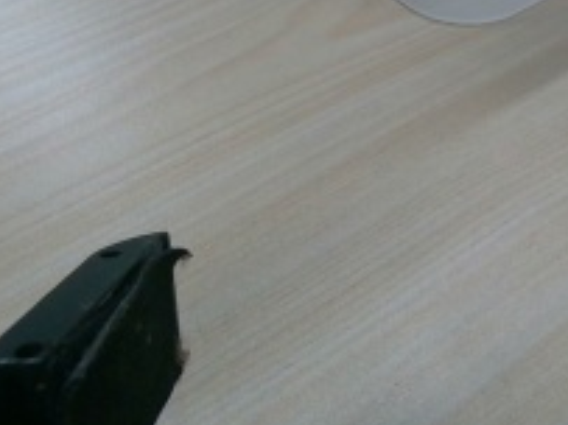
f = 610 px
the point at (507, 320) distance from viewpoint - 0.148 m
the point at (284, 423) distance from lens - 0.139 m
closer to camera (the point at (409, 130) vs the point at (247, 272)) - the point at (247, 272)
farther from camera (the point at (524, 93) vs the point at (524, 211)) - the point at (524, 93)
